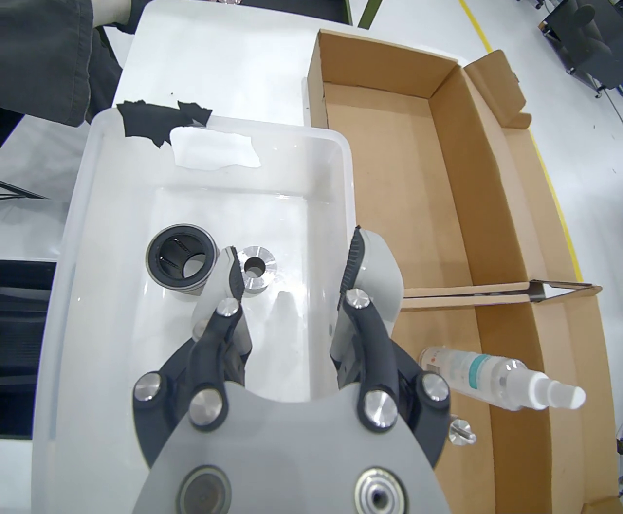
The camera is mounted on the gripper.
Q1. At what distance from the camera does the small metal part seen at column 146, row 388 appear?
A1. 6.5 centimeters

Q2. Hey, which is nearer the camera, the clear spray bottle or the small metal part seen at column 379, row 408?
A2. the small metal part

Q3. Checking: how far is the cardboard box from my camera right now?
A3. 33.7 centimeters

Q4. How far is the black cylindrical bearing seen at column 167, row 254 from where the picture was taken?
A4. 19.0 centimeters

